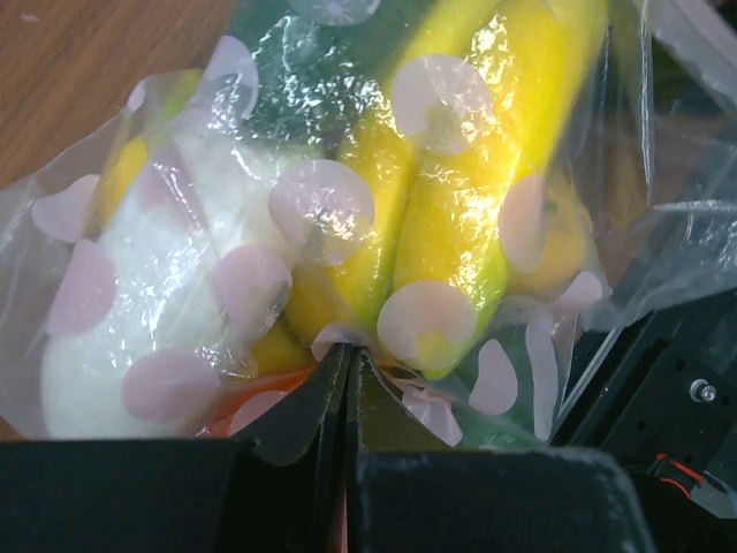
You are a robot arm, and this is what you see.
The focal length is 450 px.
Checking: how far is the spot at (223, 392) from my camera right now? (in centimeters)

About 11.7cm.

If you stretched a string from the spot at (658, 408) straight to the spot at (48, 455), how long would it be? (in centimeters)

About 29.6cm.

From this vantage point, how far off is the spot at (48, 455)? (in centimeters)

About 3.3cm.

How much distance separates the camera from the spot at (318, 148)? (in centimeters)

About 12.0cm.

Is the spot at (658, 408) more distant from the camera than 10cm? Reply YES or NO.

YES.

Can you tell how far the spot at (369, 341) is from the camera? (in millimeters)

About 128mm.

